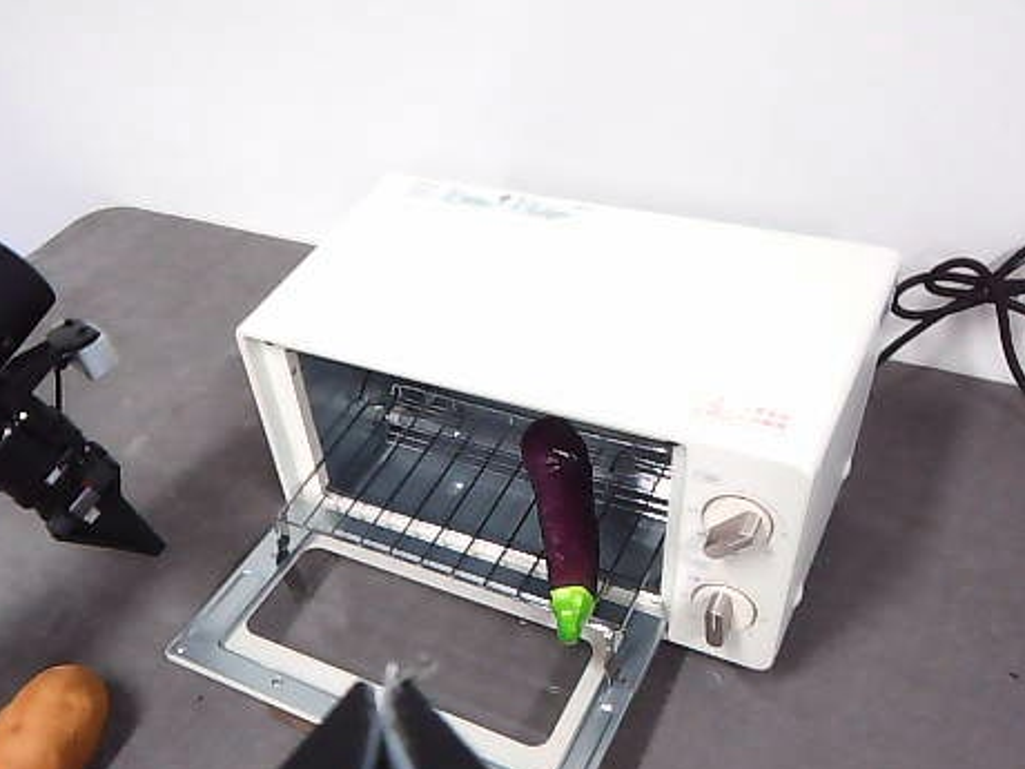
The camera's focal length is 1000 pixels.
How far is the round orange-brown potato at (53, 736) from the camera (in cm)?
64.3
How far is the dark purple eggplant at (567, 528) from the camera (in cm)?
60.0
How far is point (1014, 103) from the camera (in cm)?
68.0
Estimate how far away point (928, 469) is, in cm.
75.9
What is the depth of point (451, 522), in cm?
74.0
